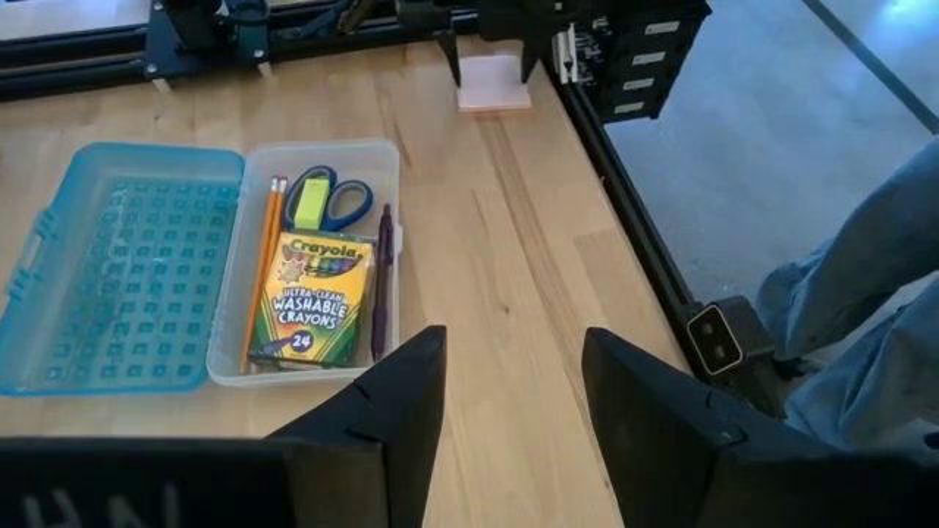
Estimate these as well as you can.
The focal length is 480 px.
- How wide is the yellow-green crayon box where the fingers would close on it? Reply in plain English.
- Maybe 7.8 centimetres.
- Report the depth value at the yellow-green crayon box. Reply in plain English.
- I'd say 34.7 centimetres.
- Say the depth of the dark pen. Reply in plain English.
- It's roughly 37.6 centimetres from the lens.
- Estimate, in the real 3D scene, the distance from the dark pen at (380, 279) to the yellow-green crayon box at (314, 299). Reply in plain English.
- It comes to 5.4 centimetres.
